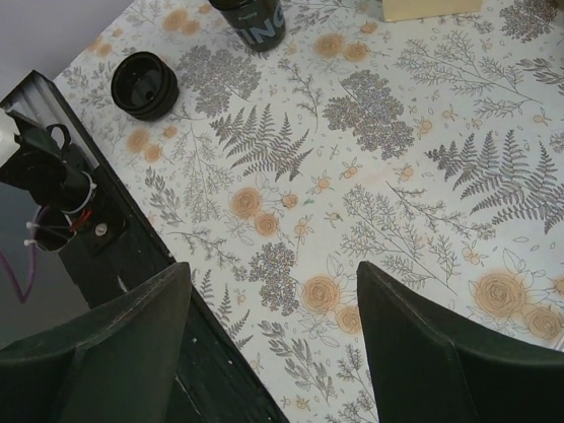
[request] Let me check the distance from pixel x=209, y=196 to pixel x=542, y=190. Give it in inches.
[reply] 14.5
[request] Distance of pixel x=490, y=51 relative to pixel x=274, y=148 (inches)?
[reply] 10.7
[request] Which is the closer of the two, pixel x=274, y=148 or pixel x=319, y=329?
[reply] pixel x=319, y=329
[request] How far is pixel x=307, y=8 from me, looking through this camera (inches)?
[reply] 22.2
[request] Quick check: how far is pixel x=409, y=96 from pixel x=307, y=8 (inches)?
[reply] 8.3
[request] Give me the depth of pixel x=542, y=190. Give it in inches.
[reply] 15.3
